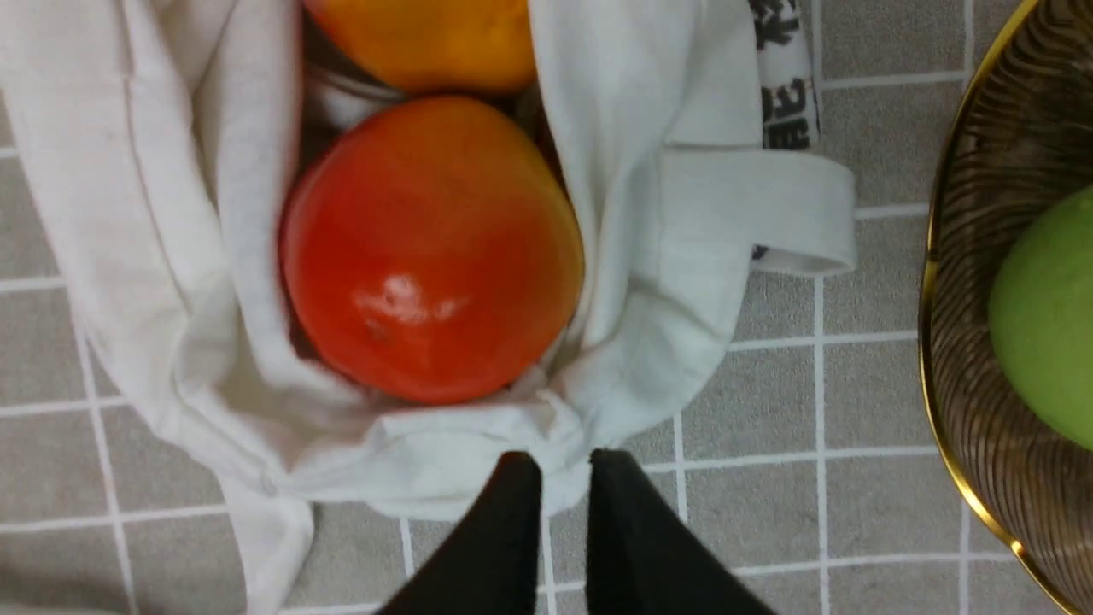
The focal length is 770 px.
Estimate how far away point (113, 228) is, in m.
0.177
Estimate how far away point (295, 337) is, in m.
0.189
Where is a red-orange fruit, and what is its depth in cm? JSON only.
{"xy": [431, 248], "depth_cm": 16.4}
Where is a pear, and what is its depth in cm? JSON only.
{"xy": [427, 38], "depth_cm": 16.0}
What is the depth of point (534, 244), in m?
0.170
